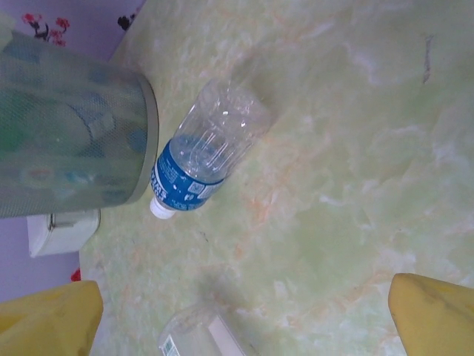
<question>How far must I push the gripper forward so the fingertips line up with the white label @ (168, 345)? Reply in plain English.</question>
<answer>In the gripper's forward direction, the gap from the tips to the white label @ (168, 345) measures 10.2cm.</answer>
<question>The gripper must shift which way to line up with the white label @ (168, 345), left or right? Reply in plain English.</question>
<answer>To reach the white label @ (168, 345), the hand has to go left.</answer>
<question>on the wrist cam picture how far up or down is the white label @ (168, 345) from where the fingers aim
Reply in plain English.</question>
<answer>Seen from the wrist camera, the white label @ (168, 345) sits off the gripper axis vertically, at 17.3cm down.</answer>
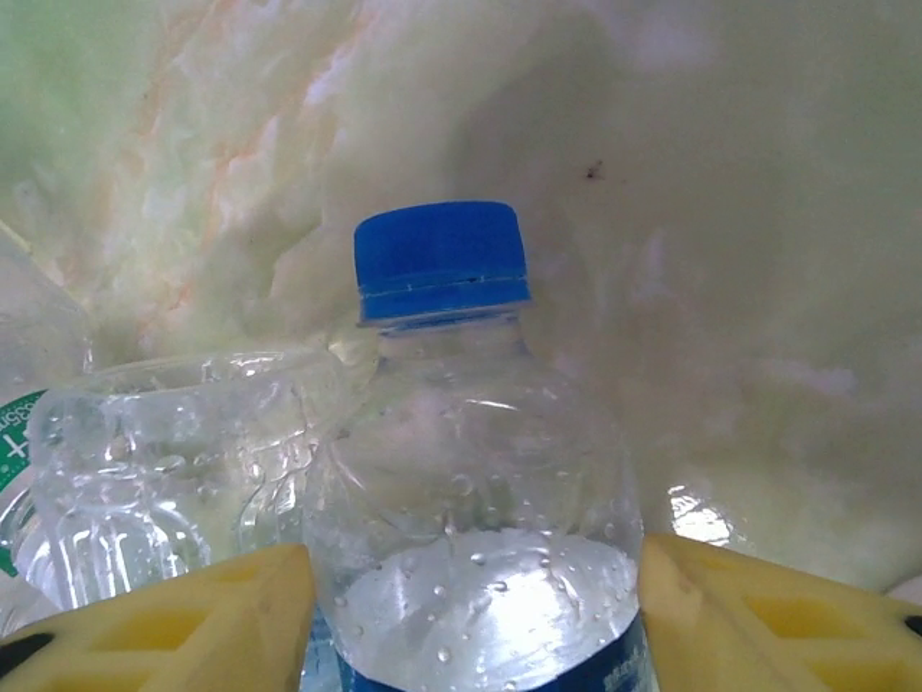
<question>How far must I push the gripper forward so the fingertips line up with the blue cap? Reply in plain English.</question>
<answer>In the gripper's forward direction, the gap from the tips to the blue cap measures 1.9cm.</answer>
<question>The gripper must shift which way to line up with the bottle @ (43, 325), left or right? Reply in plain English.</question>
<answer>To reach the bottle @ (43, 325), the hand has to go left.</answer>
<question>on the wrist cam picture how far up or down is the blue cap from where the fingers aim
Reply in plain English.</question>
<answer>Seen from the wrist camera, the blue cap sits off the gripper axis vertically, at 4.7cm up.</answer>
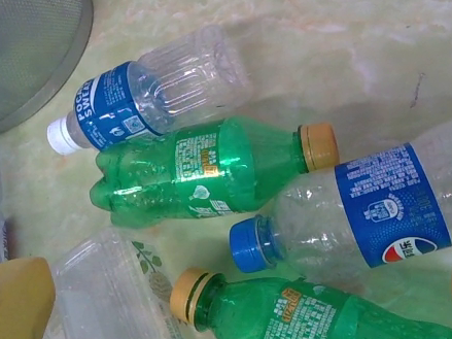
<question>How far must I push the gripper forward so the fingertips line up with the blue cap @ (244, 243)? Reply in plain English.</question>
<answer>In the gripper's forward direction, the gap from the tips to the blue cap @ (244, 243) measures 10.6cm.</answer>
<question>The gripper must shift which way to line up with the green bottle @ (221, 167), left or right? Reply in plain English.</question>
<answer>To reach the green bottle @ (221, 167), the hand has to go left.</answer>
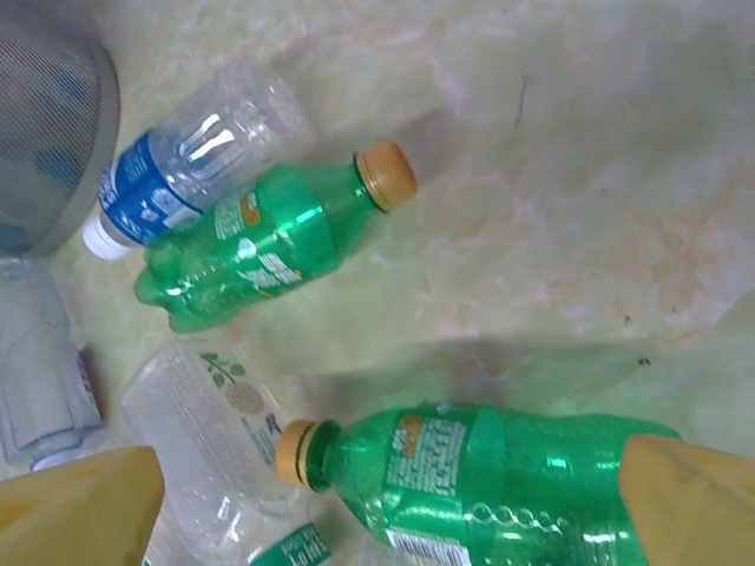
<question>How far must I push the gripper forward so the fingertips line up with the green bottle @ (281, 232)? Reply in plain English.</question>
<answer>In the gripper's forward direction, the gap from the tips to the green bottle @ (281, 232) measures 13.1cm.</answer>
<question>The gripper must shift which way to line up with the green bottle @ (281, 232), left or right? Reply in plain English.</question>
<answer>To reach the green bottle @ (281, 232), the hand has to go left.</answer>
